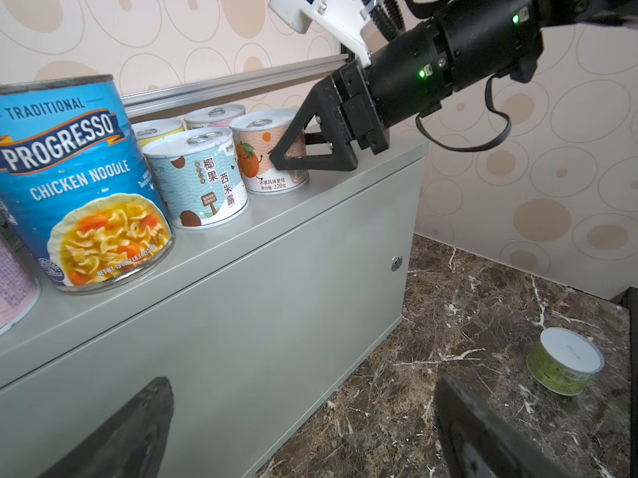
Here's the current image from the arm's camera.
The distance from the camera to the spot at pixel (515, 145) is 0.63 meters.
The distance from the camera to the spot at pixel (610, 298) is 0.64 meters.
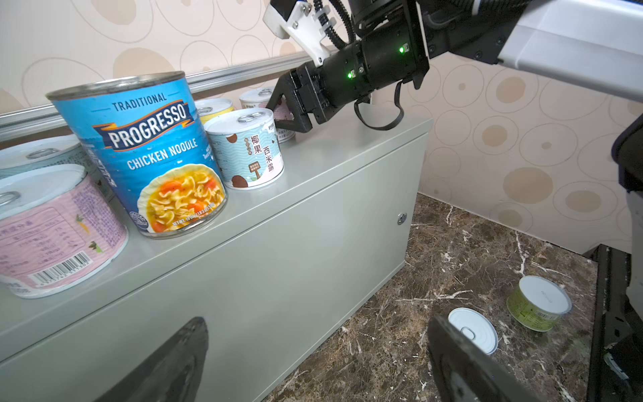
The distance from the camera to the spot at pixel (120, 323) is 0.19 meters.
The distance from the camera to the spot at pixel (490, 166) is 0.67 meters.
